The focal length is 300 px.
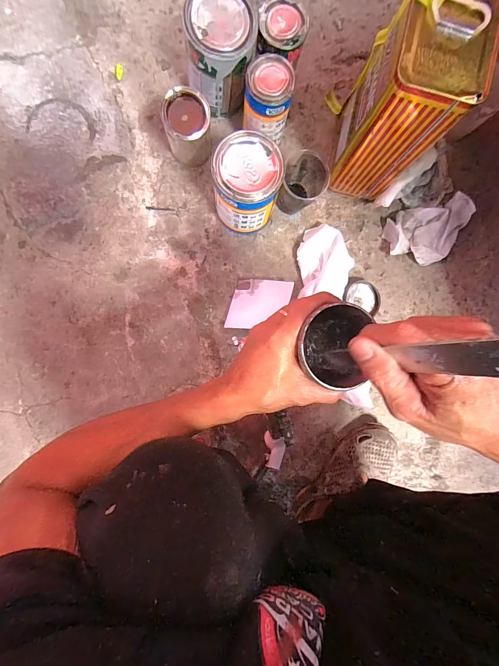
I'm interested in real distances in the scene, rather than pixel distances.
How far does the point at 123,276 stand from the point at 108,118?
0.283 m

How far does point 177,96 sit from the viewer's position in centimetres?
43.8

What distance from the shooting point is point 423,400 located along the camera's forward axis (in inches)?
7.83

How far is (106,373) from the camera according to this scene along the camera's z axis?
1.772 ft

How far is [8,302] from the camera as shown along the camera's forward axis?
0.522 m

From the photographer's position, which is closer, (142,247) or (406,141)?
(406,141)

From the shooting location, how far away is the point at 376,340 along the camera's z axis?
198 millimetres

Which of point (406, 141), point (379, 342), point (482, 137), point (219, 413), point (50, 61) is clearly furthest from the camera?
point (482, 137)

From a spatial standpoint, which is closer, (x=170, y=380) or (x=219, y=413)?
(x=219, y=413)

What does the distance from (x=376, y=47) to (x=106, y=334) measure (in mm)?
593

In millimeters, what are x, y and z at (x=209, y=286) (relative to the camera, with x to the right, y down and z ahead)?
(-74, -86, 557)

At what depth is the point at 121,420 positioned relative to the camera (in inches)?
11.71

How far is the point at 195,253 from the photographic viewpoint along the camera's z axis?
558mm

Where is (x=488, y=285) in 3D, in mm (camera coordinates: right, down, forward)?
(473, -94, 590)

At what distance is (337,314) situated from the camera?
1.014 ft

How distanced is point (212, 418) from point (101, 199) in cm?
46.9

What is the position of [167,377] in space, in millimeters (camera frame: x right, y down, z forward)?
(-154, 84, 557)

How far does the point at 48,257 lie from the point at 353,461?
666 mm

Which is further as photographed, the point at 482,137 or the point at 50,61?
the point at 482,137

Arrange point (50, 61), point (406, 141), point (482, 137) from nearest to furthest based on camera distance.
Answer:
point (406, 141) → point (50, 61) → point (482, 137)

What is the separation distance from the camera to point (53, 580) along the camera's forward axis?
0.159 m

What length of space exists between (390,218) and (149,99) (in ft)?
1.634

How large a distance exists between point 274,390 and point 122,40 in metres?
0.668
